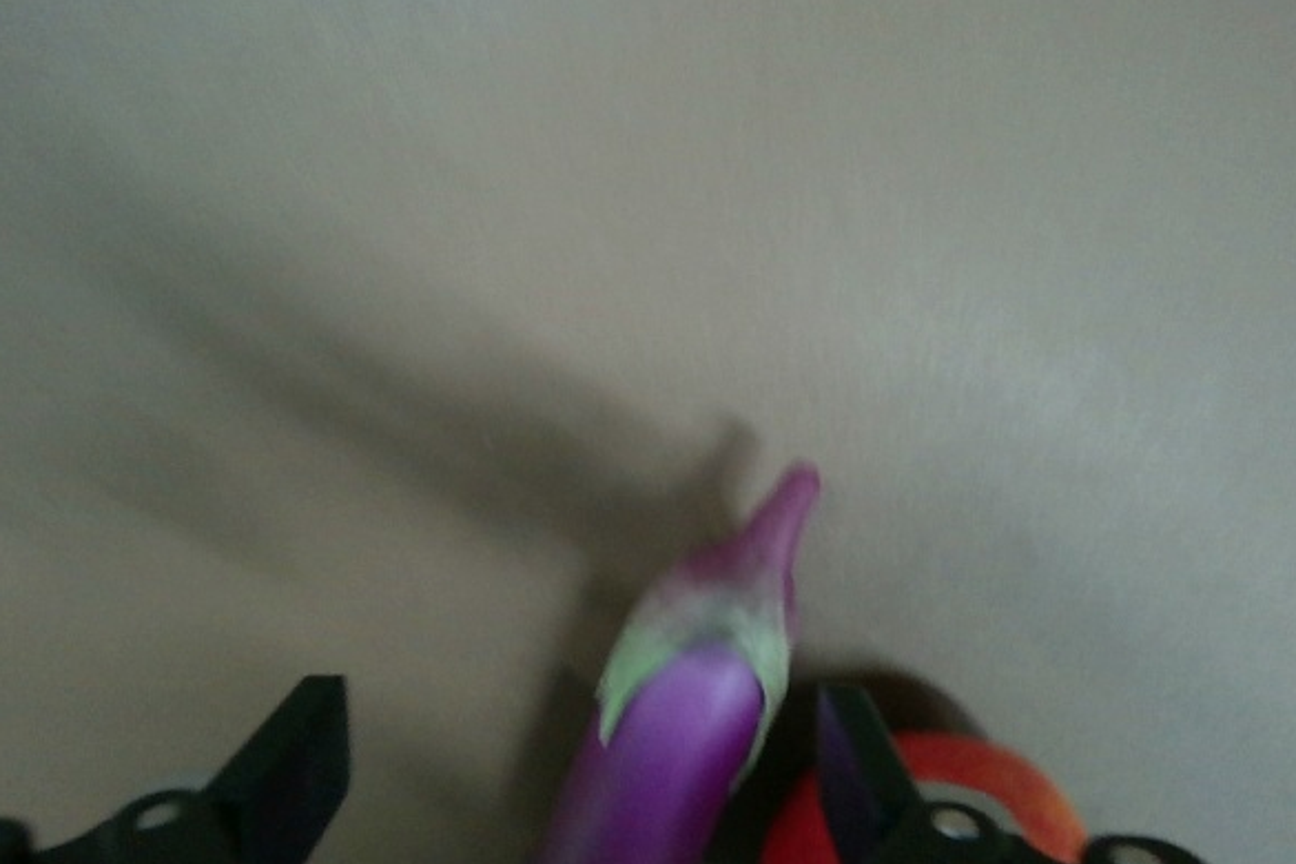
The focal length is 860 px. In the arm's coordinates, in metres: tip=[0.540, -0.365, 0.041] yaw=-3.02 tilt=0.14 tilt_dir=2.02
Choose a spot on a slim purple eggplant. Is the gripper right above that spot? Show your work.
Slim purple eggplant: pixel (698, 667)
Going straight down, the gripper lands at: (587, 626)
Error right in the picture ≈ 0.023 m
Error up in the picture ≈ 0.012 m (measured parallel to the ground, though from here the point appears below the landing spot)
Picture right, in the arm's axes = (cos(yaw), sin(yaw)) = (cos(-3.02), sin(-3.02)) = (-0.993, -0.121)
Picture up, in the arm's axes = (-sin(yaw), cos(yaw)) = (0.121, -0.993)
Move = error right × picture right + error up × picture up = 0.023 × (-0.993, -0.121) + 0.012 × (0.121, -0.993) = (-0.021, -0.015) m
Goal = tip + move = (0.540, -0.365) + (-0.021, -0.015) = (0.519, -0.380) m
Length of the move = √((-0.021)² + (-0.015)²) = 0.026 m
Lined up (within 0.02 m)? 0.026 ≥ 0.02, so no
